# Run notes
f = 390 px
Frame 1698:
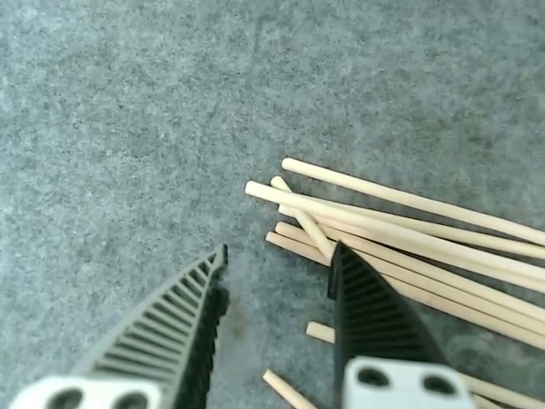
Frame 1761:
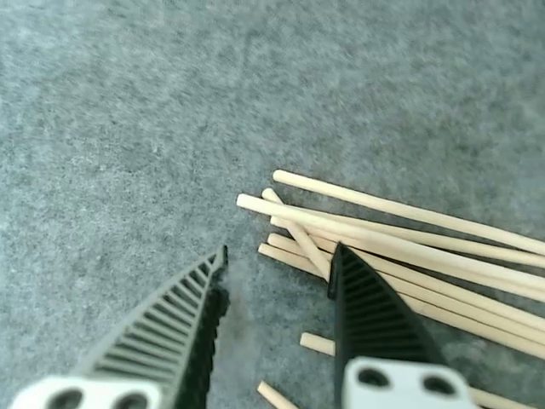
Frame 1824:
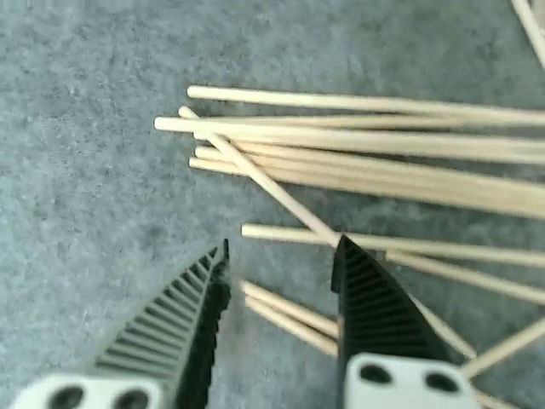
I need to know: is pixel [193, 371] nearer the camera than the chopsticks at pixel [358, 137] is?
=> yep
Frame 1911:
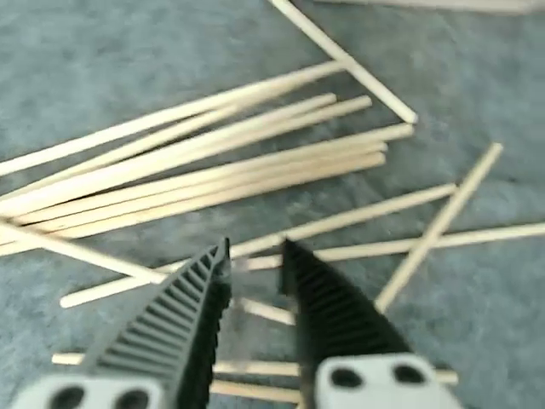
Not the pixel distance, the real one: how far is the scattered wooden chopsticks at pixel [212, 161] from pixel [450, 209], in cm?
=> About 10.6 cm.
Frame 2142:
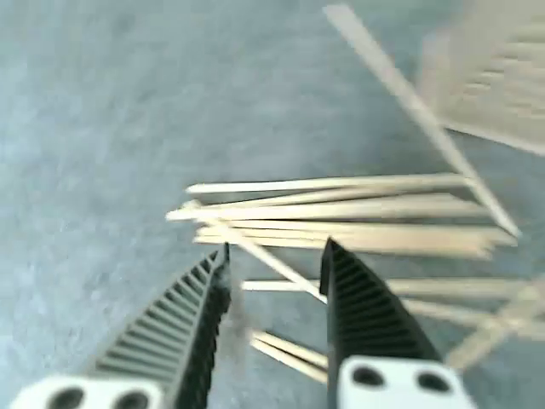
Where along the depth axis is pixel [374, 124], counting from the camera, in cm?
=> It's roughly 25.1 cm from the lens.
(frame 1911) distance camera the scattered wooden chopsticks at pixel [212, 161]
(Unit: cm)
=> Its depth is about 16.4 cm.
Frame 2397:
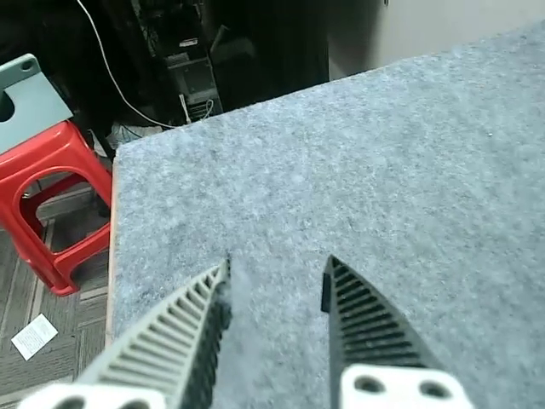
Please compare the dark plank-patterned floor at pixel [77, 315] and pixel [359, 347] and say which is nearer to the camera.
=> That's pixel [359, 347].
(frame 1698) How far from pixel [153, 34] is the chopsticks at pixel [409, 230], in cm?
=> About 13.1 cm apart.
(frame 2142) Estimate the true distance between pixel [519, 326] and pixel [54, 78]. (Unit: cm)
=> Estimated: 34.5 cm.
